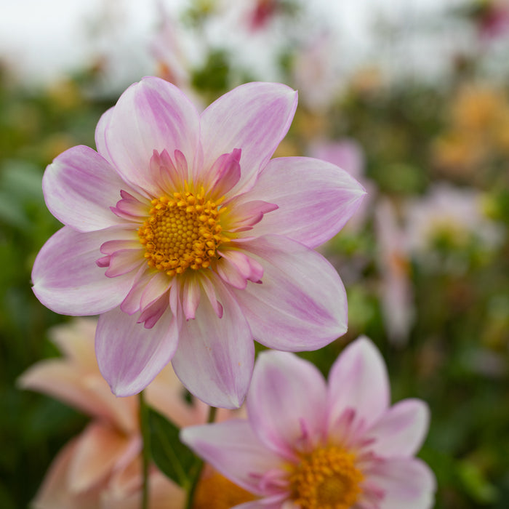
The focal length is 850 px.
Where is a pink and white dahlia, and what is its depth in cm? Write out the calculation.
Pixel: (195, 237)
Endpoints: (177, 89), (209, 403)
Span in pixels = sqrt((209 - 177)^2 + (403 - 89)^2) = 316 px
Physical span ≈ 9.3 cm
Depth = focal length * physical span / span in pixels = 850 * 9.3 / 316 = 25.0 cm
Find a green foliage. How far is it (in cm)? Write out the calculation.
Pixel: (170, 450)
Endpoints: (149, 409), (188, 486)
Span in pixels = sqrt((188 - 149)^2 + (486 - 409)^2) = 86 px
Physical span ≈ 2.8 cm
Depth = focal length * physical span / span in pixels = 850 * 2.8 / 86 = 27.7 cm
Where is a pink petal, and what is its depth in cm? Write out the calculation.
Pixel: (217, 353)
Endpoints: (215, 405), (217, 277)
Span in pixels = sqrt((217 - 215)^2 + (405 - 277)^2) = 128 px
Physical span ≈ 3.7 cm
Depth = focal length * physical span / span in pixels = 850 * 3.7 / 128 = 24.6 cm
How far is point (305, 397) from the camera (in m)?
0.276
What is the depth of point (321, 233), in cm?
24.8
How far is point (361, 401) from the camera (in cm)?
28.4
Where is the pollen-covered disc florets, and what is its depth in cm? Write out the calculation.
Pixel: (182, 233)
Endpoints: (147, 262), (216, 203)
Span in pixels = sqrt((216 - 147)^2 + (262 - 203)^2) = 91 px
Physical span ≈ 2.8 cm
Depth = focal length * physical span / span in pixels = 850 * 2.8 / 91 = 26.2 cm
